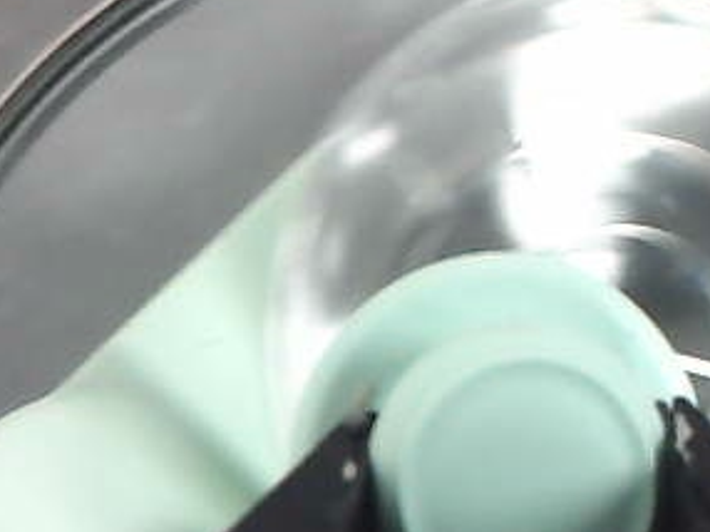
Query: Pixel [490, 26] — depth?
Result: around 18.9 cm
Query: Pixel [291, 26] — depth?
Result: around 37.6 cm
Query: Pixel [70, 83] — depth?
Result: around 16.7 cm
